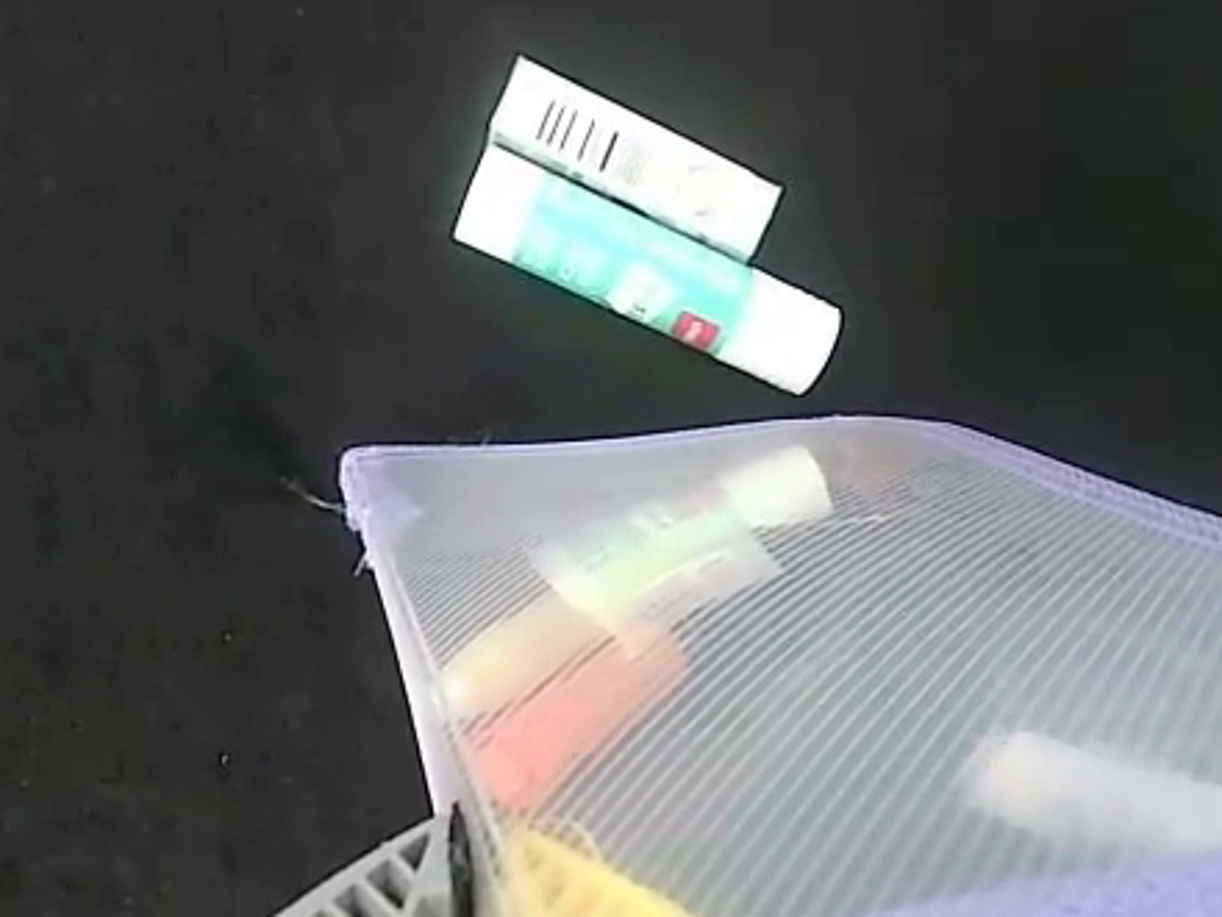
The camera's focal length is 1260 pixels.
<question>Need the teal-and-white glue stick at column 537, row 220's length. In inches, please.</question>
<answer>About 3 in</answer>
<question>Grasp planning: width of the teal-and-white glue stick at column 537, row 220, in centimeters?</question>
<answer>About 2 cm</answer>
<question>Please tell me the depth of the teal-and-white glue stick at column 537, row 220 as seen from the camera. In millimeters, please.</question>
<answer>About 281 mm</answer>
